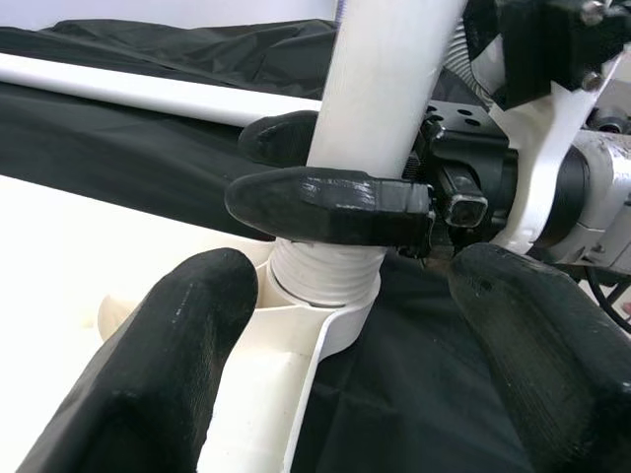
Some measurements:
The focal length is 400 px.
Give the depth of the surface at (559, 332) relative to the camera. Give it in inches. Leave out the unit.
2.5
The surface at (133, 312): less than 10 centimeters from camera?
Yes.
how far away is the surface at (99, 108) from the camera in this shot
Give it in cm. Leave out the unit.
38.6
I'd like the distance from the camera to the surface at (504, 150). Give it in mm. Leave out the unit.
143
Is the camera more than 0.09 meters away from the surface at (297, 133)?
Yes.
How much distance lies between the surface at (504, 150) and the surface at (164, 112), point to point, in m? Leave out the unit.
0.332
